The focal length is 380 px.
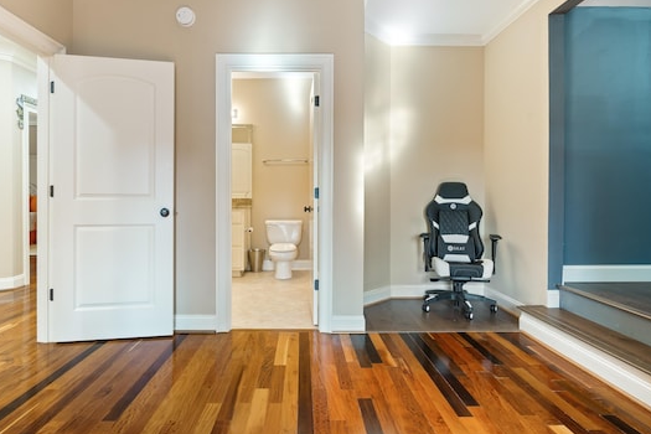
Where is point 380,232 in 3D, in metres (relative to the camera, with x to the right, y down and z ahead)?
(0.56, 0.15, 3.95)

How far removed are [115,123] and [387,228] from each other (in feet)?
8.81

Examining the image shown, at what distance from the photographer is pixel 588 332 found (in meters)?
2.60

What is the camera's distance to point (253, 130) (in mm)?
5353

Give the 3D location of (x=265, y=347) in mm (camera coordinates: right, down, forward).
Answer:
(-426, 921, 2708)

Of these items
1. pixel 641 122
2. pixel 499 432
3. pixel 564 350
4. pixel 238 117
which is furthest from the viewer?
pixel 238 117

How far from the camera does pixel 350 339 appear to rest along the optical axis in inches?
114

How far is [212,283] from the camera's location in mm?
2977

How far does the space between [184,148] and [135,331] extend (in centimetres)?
144

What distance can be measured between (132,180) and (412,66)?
297cm

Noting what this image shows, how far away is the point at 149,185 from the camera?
9.12 feet

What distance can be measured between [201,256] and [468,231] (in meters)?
2.54

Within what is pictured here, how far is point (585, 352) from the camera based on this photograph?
8.06ft

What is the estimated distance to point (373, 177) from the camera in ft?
12.6

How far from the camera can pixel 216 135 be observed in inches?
114

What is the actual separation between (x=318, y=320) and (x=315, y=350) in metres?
0.40

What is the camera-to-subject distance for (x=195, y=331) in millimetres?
2969

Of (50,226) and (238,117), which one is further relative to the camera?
(238,117)

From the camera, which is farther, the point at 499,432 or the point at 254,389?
the point at 254,389

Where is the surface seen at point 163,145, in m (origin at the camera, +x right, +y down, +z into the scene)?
(-1.23, -0.54, 2.79)

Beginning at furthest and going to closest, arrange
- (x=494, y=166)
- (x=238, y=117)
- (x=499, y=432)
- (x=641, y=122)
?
(x=238, y=117) → (x=494, y=166) → (x=641, y=122) → (x=499, y=432)

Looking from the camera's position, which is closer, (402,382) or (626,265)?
(402,382)

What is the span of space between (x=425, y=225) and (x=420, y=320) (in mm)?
1142
